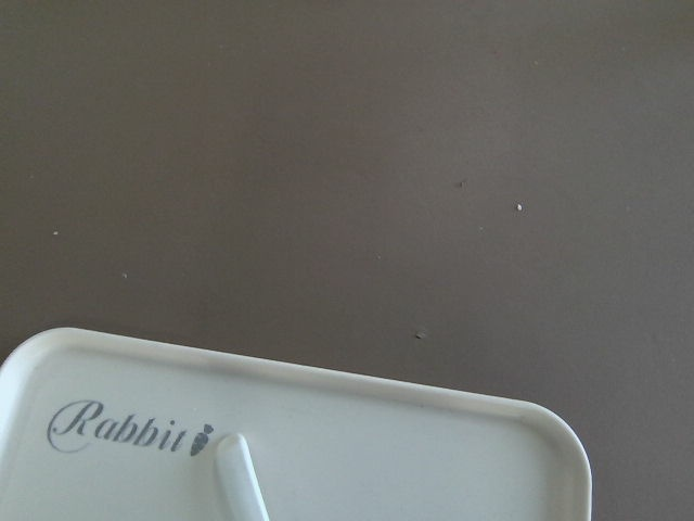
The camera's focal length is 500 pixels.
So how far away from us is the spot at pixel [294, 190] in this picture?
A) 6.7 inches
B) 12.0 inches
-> B) 12.0 inches
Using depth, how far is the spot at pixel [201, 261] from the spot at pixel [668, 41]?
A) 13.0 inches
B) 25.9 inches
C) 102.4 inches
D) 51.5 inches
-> A) 13.0 inches
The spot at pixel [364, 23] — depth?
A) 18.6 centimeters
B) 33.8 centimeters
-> B) 33.8 centimeters
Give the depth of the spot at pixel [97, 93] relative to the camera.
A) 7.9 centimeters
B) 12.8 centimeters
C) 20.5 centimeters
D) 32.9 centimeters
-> D) 32.9 centimeters
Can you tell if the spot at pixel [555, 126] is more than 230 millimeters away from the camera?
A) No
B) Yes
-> B) Yes
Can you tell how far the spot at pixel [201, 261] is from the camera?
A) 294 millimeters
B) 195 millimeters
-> A) 294 millimeters
